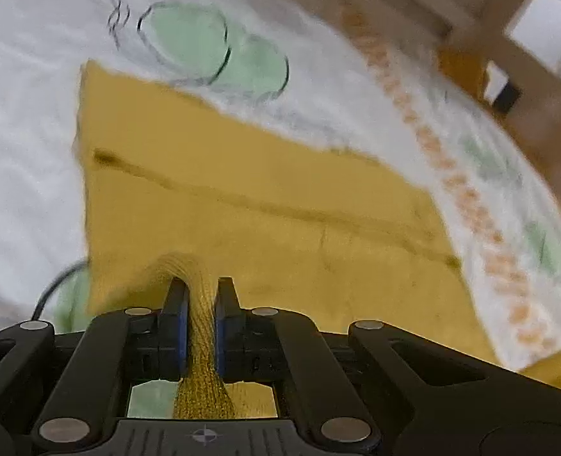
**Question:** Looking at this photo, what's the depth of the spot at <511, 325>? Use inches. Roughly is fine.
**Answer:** 20 inches

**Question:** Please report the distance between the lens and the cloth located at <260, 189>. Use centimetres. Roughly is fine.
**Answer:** 42 centimetres

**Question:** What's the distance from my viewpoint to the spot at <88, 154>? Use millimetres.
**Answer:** 324 millimetres

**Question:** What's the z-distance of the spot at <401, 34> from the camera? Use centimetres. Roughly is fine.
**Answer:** 134 centimetres

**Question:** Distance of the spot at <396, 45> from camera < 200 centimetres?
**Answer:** Yes

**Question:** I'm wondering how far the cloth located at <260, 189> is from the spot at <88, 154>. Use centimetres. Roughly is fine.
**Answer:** 16 centimetres

